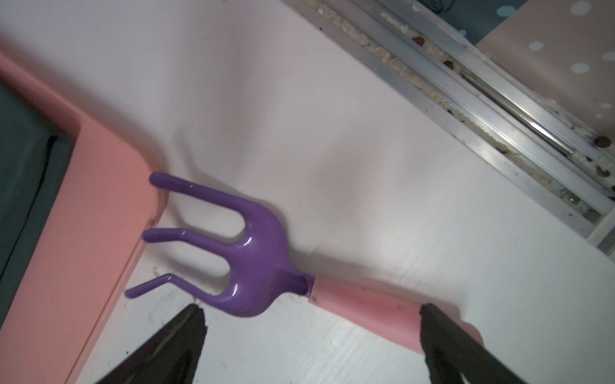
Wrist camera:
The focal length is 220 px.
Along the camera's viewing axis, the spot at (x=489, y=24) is 0.153 metres out.
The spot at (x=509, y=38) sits 0.152 metres from the camera.
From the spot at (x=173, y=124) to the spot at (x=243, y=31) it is 0.074 metres.
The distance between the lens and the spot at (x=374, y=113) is 0.142 metres.
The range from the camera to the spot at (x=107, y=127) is 0.150 metres.
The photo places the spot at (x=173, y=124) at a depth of 0.149 metres.
